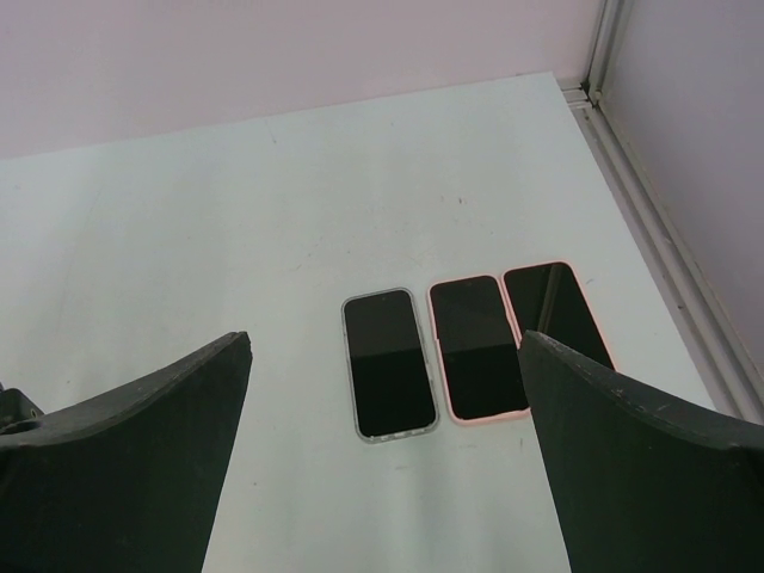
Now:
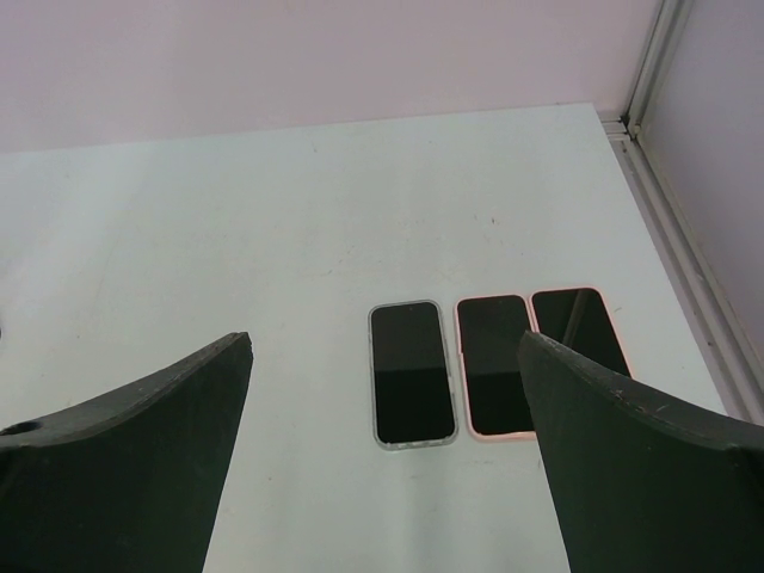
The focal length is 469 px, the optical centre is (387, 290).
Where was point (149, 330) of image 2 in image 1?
[118, 342]
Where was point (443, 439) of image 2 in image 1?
[425, 428]
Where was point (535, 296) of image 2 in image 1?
[507, 275]
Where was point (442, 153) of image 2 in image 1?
[404, 135]
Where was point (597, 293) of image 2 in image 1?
[568, 266]
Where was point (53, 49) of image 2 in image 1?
out of view
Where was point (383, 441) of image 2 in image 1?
[366, 435]
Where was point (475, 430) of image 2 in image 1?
[456, 415]
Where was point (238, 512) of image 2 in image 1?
[225, 520]
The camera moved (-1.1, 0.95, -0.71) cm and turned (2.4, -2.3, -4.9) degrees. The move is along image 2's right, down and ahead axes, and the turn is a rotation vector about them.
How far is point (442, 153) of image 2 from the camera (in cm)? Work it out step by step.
Match in image 1: (404, 135)
Lens distortion: small
With the camera's turn undone = (404, 135) rotated by (-2.4, 2.3, 4.9) degrees = (435, 159)
Parallax in x = 435 - 442 = -7 px, too small to triangulate
Depth by eye ~ 64.8 cm
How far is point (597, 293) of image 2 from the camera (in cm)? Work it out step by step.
Match in image 1: (568, 266)
Lens distortion: small
With the camera's turn undone = (568, 266) rotated by (-2.4, 2.3, 4.9) degrees = (590, 302)
Parallax in y = 302 - 293 = 9 px, too small to triangulate
Depth by eye ~ 47.5 cm
